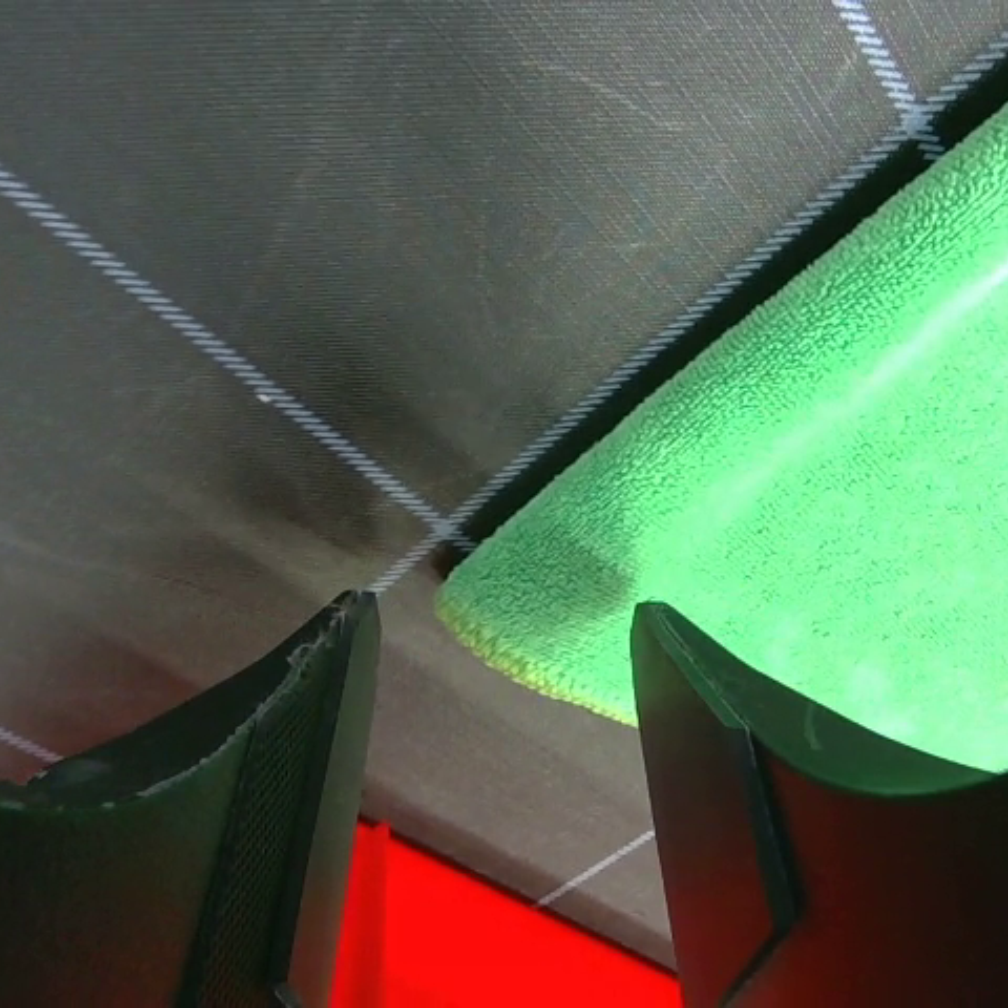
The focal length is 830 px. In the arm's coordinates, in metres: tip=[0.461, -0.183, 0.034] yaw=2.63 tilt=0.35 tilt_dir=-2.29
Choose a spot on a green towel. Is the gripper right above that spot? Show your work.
Green towel: at (910, 492)
Going straight down, the gripper lands at: (501, 588)
Offset right in the image ≈ 0.081 m
Offset up in the image ≈ 0.012 m
Image right, in the arm's axes = (cos(yaw), sin(yaw)) = (cos(2.63), sin(2.63)) = (-0.872, 0.490)
Image up, in the arm's axes = (-sin(yaw), cos(yaw)) = (-0.490, -0.872)
Move = offset right × image right + offset up × image up = 0.081 × (-0.872, 0.490) + 0.012 × (-0.490, -0.872) = (-0.077, 0.029) m
New position = tip + move = (0.461, -0.183) + (-0.077, 0.029) = (0.384, -0.154) m
Distance to move = √((-0.077)² + 0.029²) = 0.082 m
Lined up (within 0.02 m)? 0.082 ≥ 0.02, so no
